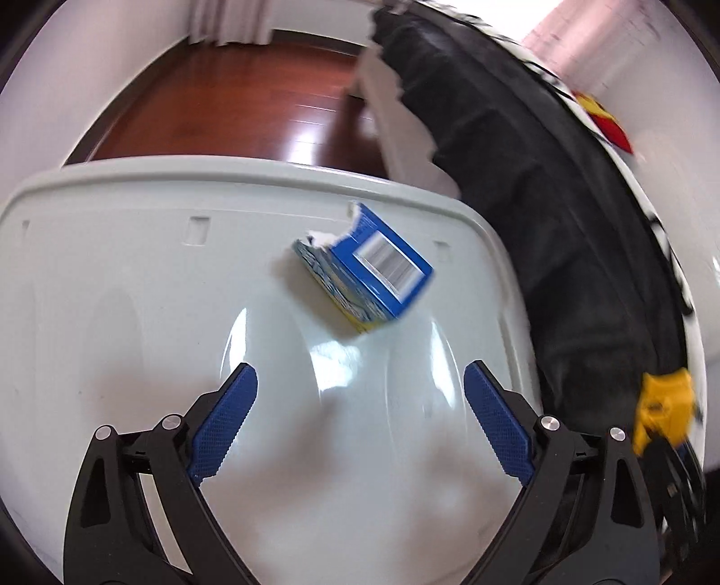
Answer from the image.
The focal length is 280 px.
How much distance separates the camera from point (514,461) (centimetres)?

approx. 6.5 cm

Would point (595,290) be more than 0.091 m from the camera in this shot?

yes

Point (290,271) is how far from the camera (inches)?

approx. 8.2 in

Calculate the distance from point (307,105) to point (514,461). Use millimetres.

approx. 1155 mm

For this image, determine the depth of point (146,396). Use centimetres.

approx. 13.5 cm

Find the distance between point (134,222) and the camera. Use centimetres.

approx. 17.0 cm

